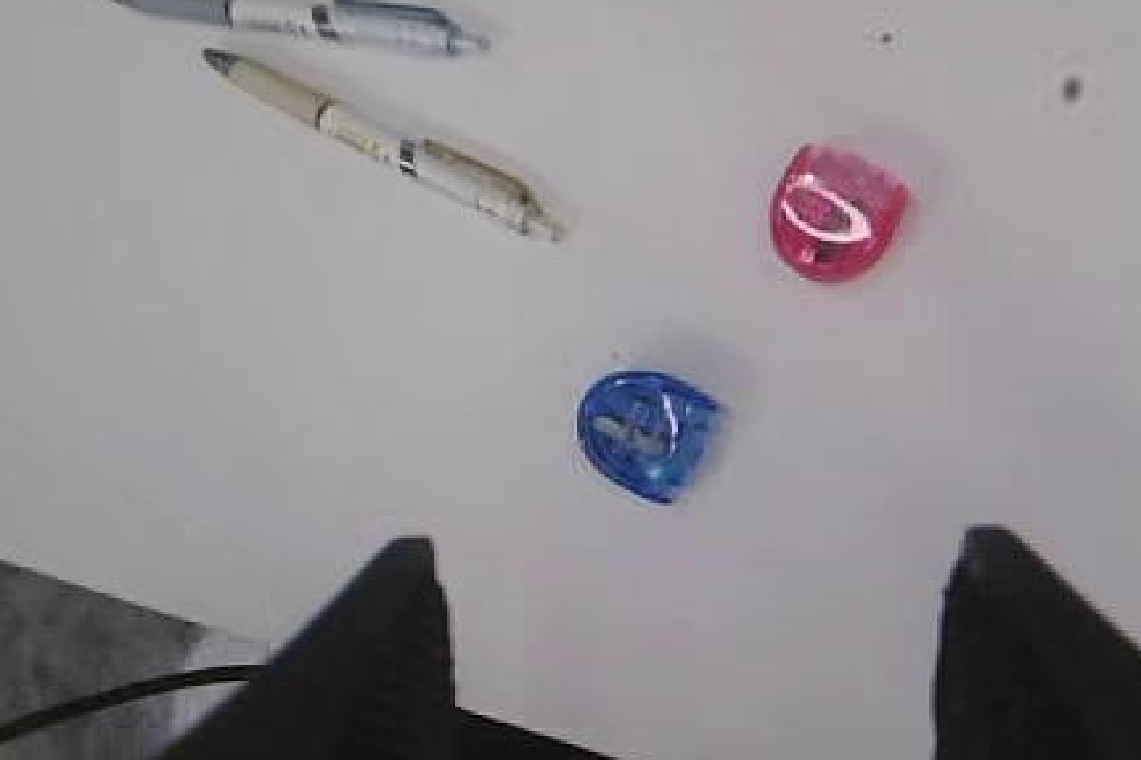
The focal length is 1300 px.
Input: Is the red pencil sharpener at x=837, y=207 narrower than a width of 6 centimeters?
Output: yep
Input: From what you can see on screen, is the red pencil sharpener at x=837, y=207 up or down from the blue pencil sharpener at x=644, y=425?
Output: up
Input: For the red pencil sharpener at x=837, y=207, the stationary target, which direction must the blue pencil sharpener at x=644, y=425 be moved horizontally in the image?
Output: right
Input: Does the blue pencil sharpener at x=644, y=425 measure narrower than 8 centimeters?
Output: yep
